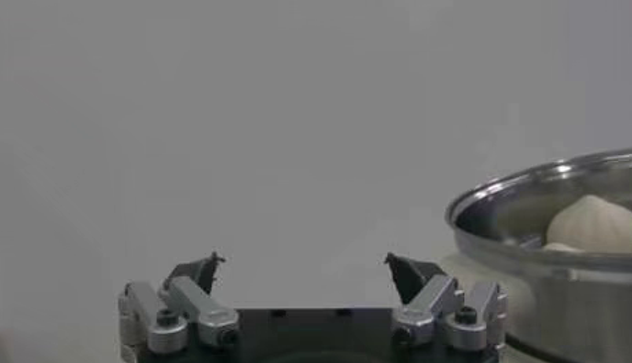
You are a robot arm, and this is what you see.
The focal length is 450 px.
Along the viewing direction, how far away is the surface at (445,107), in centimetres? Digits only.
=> 64.6
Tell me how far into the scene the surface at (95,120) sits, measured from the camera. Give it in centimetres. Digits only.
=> 58.9
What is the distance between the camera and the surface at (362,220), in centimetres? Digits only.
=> 66.3
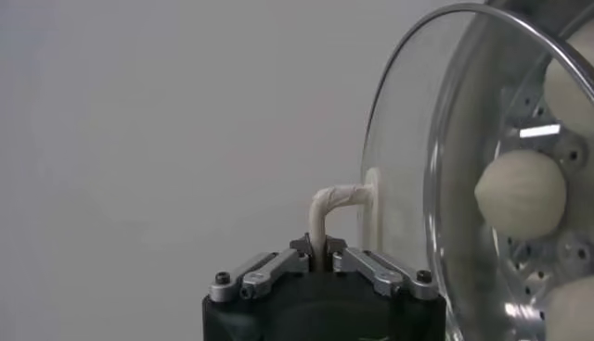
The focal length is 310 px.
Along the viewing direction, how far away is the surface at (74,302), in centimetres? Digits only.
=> 49.3
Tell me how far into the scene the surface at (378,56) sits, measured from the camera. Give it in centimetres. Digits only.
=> 49.5
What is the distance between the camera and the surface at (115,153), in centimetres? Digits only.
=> 48.9
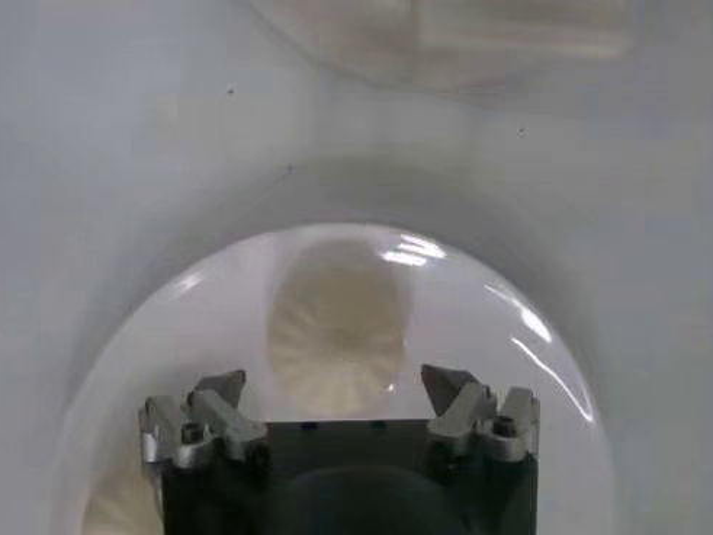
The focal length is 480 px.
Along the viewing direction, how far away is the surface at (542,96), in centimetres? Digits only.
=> 32.8
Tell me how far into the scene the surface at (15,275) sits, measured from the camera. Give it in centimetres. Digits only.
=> 26.3
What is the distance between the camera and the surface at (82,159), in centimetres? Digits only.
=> 27.5
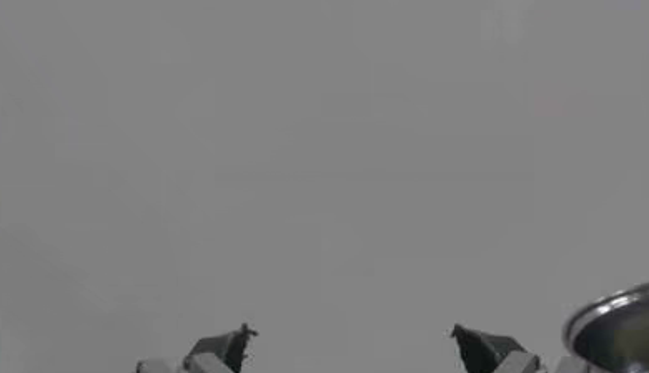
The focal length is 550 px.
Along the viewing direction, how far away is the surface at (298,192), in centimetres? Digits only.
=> 64.4
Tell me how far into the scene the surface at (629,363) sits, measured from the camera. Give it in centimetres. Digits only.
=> 42.3
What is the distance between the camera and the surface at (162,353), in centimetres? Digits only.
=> 65.7
